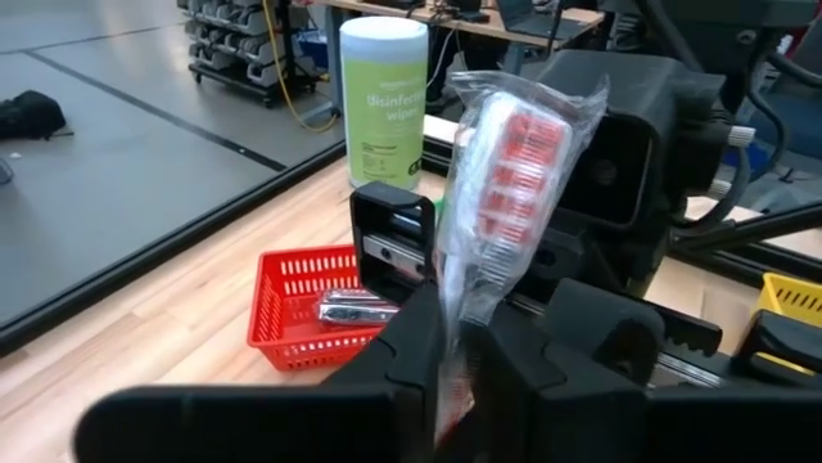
Tell me the sideways offset of the wrapped toothbrush @ (495,193) relative to the end effector. Answer in a sentence.
The horizontal offset in the image from the tool tip to the wrapped toothbrush @ (495,193) is 0.8cm right.
Measure how far the red basket @ (308,302) is from the gripper's fingertips. Answer in a sentence.
Measured from the fingertips, the red basket @ (308,302) is 34.0cm away.
